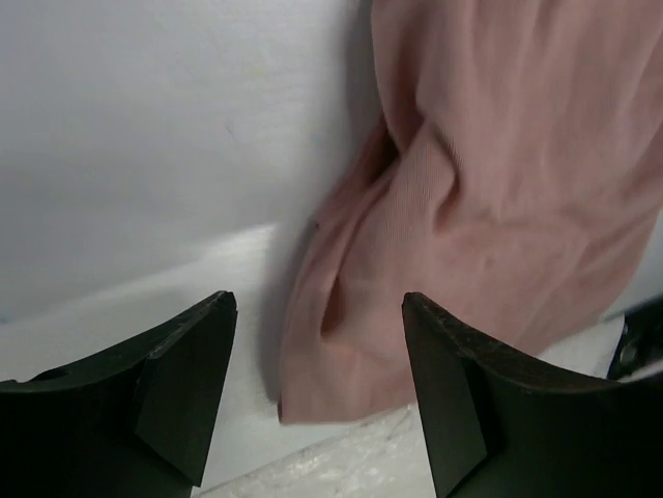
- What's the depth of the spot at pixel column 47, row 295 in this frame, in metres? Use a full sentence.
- Measured from the camera, the spot at pixel column 47, row 295 is 0.15 m away.
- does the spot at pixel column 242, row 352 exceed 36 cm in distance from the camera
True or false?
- false
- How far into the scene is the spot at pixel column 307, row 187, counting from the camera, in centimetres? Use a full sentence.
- The depth of the spot at pixel column 307, row 187 is 17 cm.
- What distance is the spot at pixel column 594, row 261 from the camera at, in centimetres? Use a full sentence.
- Seen from the camera, the spot at pixel column 594, row 261 lies at a depth of 28 cm.
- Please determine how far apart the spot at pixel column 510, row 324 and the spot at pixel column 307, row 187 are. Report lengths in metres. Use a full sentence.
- distance from the spot at pixel column 510, row 324 to the spot at pixel column 307, row 187 is roughly 0.18 m
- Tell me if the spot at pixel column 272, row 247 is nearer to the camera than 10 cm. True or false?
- false
